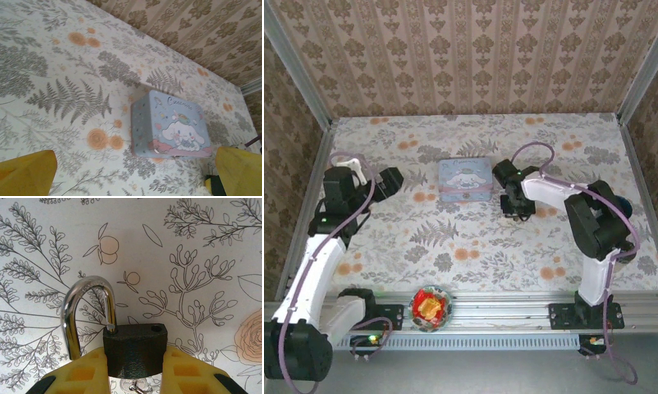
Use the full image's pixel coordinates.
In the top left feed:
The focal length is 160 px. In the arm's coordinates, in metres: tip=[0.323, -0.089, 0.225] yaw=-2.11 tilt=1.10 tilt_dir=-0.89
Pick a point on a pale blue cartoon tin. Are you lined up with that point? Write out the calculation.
Pale blue cartoon tin: at (170, 124)
Spot straight below the gripper: (60, 179)
Error right in the image ≈ 0.172 m
Error up in the image ≈ 0.100 m
Image right, in the arm's axes = (cos(yaw), sin(yaw)) = (cos(-2.11), sin(-2.11)) = (-0.513, -0.858)
Image up, in the arm's axes = (-sin(yaw), cos(yaw)) = (0.858, -0.513)
Move = error right * image right + error up * image up = 0.172 * (-0.513, -0.858) + 0.100 * (0.858, -0.513) = (-0.002, -0.199) m
Goal = tip + move = (0.323, -0.089) + (-0.002, -0.199) = (0.321, -0.288) m
Length of the move = sqrt((-0.002)^2 + (-0.199)^2) = 0.199 m
Lined up (within 0.02 m)? 0.199 >= 0.02, so no
